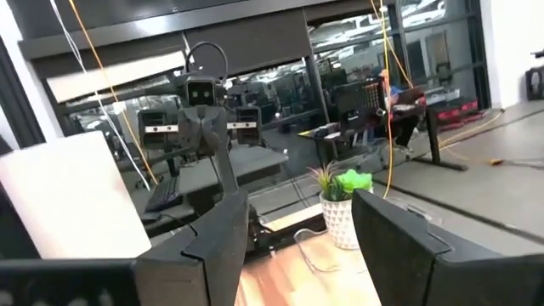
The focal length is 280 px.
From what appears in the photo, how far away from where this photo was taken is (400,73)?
4.39m

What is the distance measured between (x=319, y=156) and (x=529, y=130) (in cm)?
309.1

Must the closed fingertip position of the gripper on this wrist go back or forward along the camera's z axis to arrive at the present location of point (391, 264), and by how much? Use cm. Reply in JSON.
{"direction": "back", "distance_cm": 3.2}

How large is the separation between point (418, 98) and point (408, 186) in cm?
99.9

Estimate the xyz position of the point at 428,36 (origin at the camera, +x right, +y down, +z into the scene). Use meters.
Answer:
(2.577, -1.976, 4.666)

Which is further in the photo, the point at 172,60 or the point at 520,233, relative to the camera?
the point at 172,60

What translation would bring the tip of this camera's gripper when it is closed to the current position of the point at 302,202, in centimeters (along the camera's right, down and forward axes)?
(28.9, 57.6, 321.2)

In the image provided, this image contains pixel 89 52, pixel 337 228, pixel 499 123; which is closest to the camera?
pixel 337 228

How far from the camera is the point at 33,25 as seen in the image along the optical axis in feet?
9.96

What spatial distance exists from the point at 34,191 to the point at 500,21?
6303 mm

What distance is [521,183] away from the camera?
8.335 feet

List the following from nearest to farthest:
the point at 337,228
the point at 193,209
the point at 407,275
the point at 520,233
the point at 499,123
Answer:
the point at 407,275 < the point at 337,228 < the point at 193,209 < the point at 520,233 < the point at 499,123

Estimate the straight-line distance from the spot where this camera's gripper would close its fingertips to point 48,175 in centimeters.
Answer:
48.0

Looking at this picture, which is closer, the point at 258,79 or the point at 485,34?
the point at 258,79

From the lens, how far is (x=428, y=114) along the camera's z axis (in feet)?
10.86

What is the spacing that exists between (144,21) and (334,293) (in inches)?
145.77

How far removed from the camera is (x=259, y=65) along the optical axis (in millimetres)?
3661

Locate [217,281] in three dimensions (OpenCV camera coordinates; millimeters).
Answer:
(-14, 31, 66)

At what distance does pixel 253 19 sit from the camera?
353.1 centimetres

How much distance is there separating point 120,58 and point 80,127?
974mm

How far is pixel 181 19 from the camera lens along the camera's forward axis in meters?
3.34

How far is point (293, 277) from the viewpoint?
0.63m

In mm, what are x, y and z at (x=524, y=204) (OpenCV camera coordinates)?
(1994, 415, 2215)

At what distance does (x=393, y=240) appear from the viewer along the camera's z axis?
0.248 feet

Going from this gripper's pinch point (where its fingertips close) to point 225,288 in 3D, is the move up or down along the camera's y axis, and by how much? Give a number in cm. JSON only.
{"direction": "down", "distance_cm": 1.8}

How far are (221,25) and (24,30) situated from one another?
214.6 centimetres

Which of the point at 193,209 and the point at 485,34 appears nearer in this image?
the point at 193,209
